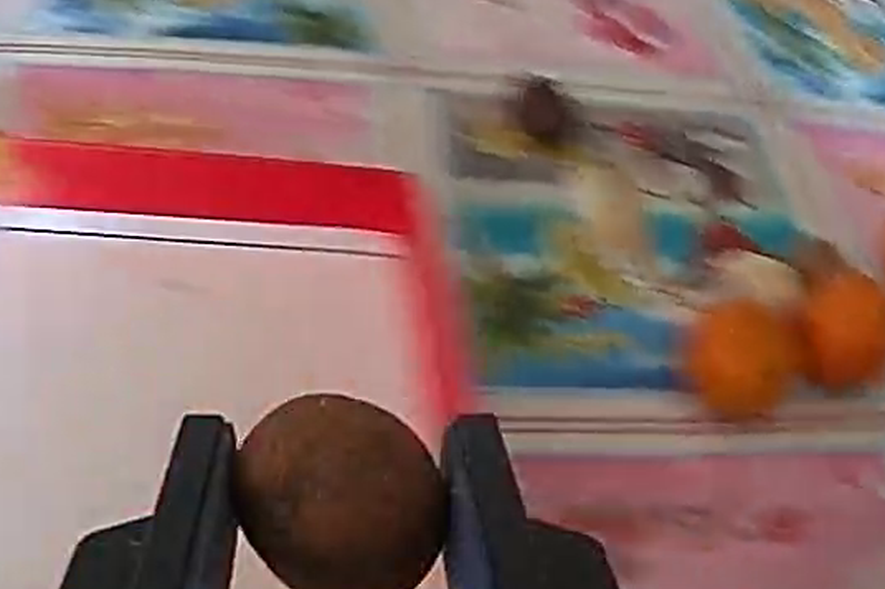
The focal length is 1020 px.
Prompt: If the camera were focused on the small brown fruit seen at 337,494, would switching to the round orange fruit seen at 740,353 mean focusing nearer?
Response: no

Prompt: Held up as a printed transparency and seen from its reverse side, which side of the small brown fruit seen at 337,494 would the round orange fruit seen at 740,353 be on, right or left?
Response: left

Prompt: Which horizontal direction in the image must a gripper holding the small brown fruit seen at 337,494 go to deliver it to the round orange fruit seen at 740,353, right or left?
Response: right

